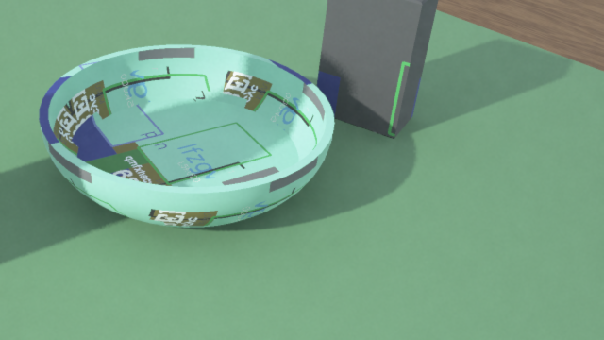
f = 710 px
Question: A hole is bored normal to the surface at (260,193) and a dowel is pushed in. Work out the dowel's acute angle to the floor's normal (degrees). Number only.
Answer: 85

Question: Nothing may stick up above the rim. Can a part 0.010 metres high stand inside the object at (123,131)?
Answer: Yes.

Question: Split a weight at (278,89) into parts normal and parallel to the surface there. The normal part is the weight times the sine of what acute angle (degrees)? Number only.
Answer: 17

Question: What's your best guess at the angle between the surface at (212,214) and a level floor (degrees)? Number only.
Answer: 68

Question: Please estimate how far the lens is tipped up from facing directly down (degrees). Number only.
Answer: 56

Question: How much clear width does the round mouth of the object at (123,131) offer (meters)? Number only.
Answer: 0.107

